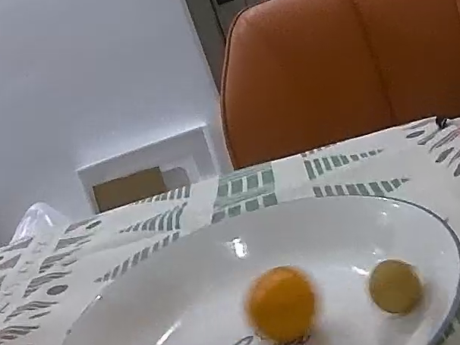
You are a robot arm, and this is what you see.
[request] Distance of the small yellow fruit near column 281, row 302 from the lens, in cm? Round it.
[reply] 27 cm
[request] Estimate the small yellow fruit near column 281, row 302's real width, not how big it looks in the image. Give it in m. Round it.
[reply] 0.03 m
